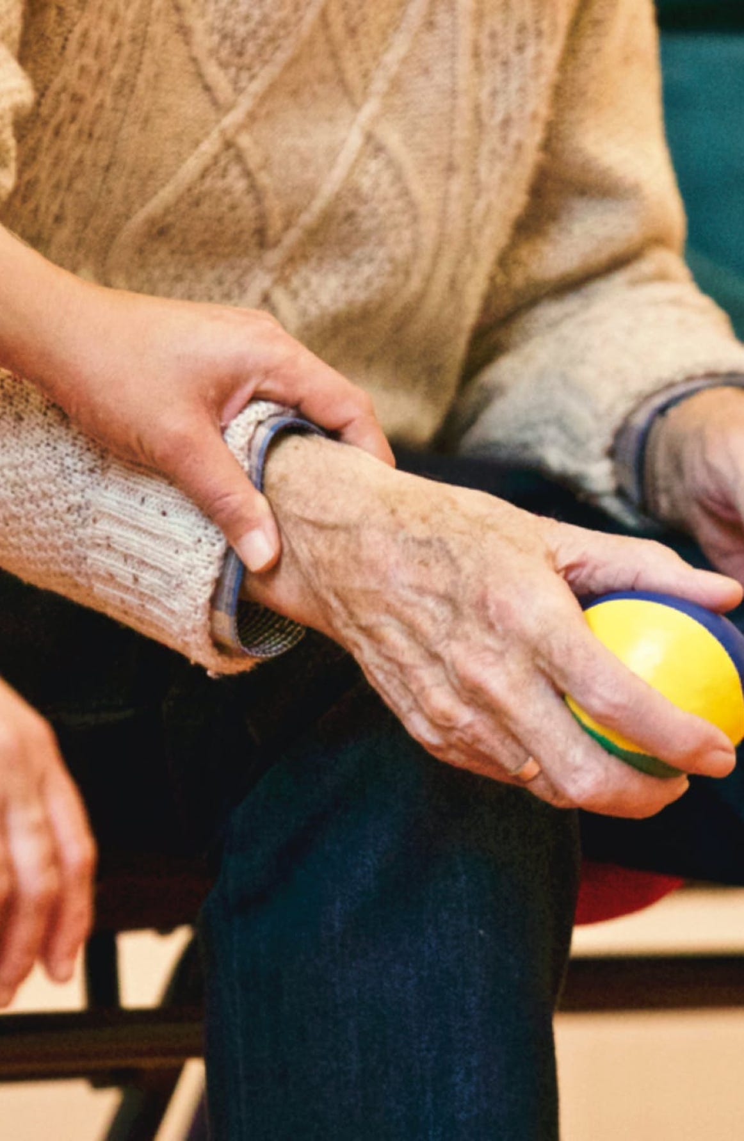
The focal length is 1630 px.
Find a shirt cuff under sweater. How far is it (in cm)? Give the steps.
Position in the image: (227, 600)
Endpoints: (243, 653), (273, 413)
Apparent span = √((273 − 243)² + (653 − 413)²) = 242 px
True span ≈ 8.3 cm
Depth = focal length × true span ÷ apparent span = 1630 × 8.3 ÷ 242 = 55.9 cm
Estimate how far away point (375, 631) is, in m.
0.526
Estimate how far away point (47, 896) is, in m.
0.467
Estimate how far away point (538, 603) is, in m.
0.483
